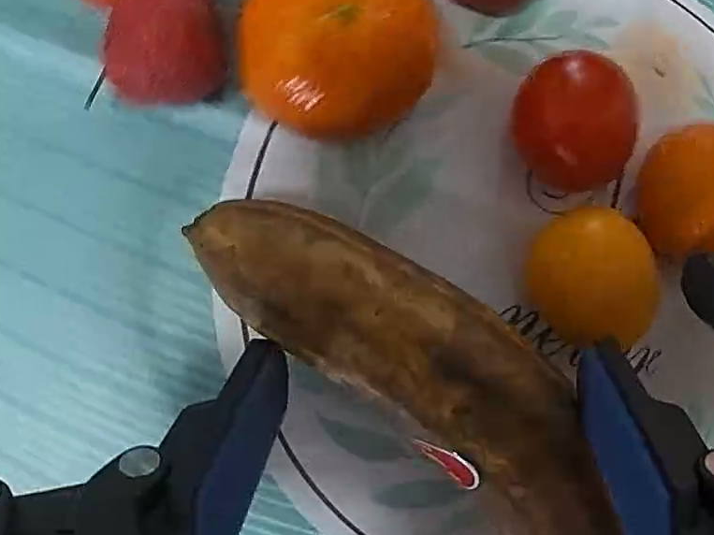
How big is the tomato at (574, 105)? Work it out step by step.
Physical size ~ 3.5 cm
Endpoints: (574, 50), (574, 192)
Size in pixels = 192 - 50 = 142 px
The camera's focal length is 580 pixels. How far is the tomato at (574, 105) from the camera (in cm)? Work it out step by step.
Distance from the camera = focal length * physical size / size in pixels = 580 * 3.5 / 142 = 14.3 cm
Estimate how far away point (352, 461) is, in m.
0.132
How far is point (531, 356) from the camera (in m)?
0.117
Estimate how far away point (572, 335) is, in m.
0.132
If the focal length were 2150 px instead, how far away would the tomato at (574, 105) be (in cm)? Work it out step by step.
Distance from the camera = focal length * physical size / size in pixels = 2150 * 3.5 / 142 = 53.0 cm
